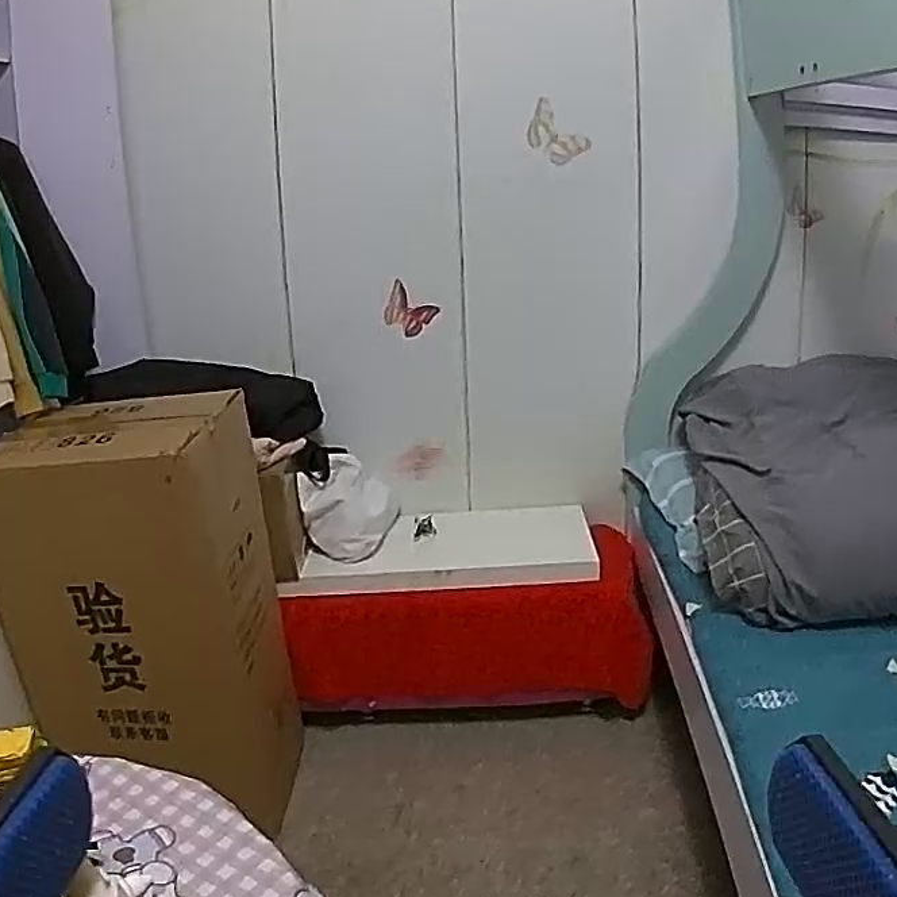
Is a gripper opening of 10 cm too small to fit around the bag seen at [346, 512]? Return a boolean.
True
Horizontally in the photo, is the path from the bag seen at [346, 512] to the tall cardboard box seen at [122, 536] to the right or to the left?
Left
